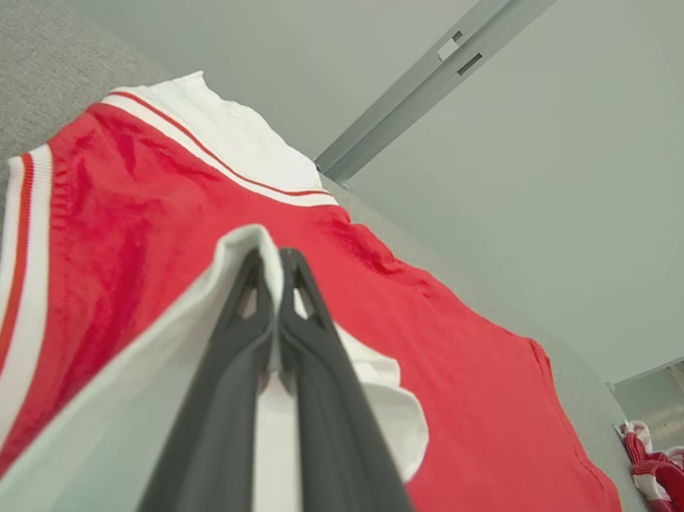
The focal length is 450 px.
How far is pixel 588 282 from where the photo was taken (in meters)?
0.989

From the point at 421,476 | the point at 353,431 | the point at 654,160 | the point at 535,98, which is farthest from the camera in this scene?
the point at 654,160

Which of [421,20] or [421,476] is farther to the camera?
[421,20]

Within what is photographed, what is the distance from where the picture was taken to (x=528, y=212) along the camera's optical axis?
83.2cm

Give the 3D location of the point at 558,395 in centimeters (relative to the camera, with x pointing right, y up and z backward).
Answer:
(19.3, -12.7, -44.3)

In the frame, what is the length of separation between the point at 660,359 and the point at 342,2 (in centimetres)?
118.7

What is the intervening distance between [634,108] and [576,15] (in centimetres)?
19.2

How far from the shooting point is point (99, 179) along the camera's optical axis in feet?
0.509

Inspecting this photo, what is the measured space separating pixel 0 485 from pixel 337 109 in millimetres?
610

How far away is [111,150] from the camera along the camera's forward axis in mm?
170

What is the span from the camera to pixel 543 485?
304mm

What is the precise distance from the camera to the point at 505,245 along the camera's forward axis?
88.4 cm

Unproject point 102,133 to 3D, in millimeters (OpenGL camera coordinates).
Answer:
(-100, 52, -170)

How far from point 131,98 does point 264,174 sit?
0.299 ft

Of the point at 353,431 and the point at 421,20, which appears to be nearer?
the point at 353,431

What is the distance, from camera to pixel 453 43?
1.975 feet

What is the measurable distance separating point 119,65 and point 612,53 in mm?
662

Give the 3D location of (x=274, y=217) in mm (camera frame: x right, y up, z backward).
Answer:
(-37, 21, -243)

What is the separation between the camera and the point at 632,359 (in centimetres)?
121.8

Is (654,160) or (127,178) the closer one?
(127,178)

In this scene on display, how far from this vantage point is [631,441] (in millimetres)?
521

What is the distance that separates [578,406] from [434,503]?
1.058 feet

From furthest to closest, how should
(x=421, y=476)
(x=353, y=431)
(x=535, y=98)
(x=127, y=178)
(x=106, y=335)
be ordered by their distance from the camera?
(x=535, y=98) > (x=421, y=476) > (x=127, y=178) > (x=106, y=335) > (x=353, y=431)
